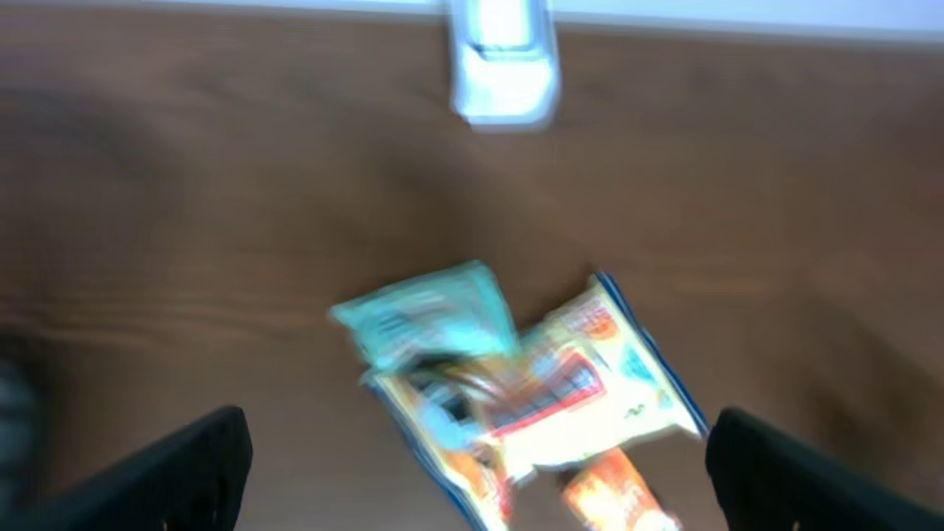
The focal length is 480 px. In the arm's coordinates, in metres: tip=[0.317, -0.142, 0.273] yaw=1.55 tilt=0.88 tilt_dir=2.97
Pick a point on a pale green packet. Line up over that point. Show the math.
Pale green packet: pixel (437, 314)
Where the gripper would land: (398, 462)
Gap right in the image ~ 0.022 m
Gap up in the image ~ 0.111 m
Image right, in the arm's axes = (cos(yaw), sin(yaw)) = (cos(1.55), sin(1.55)) = (0.021, 1.000)
Image up, in the arm's axes = (-sin(yaw), cos(yaw)) = (-1.000, 0.021)
Move = gap right * image right + gap up * image up = 0.022 * (0.021, 1.000) + 0.111 * (-1.000, 0.021) = (-0.111, 0.024) m
New position = tip + move = (0.317, -0.142) + (-0.111, 0.024) = (0.206, -0.118) m
Length of the move = sqrt((-0.111)**2 + 0.024**2) = 0.114 m
Lined up to begin with (within 0.02 m)? 0.114 >= 0.02, so no
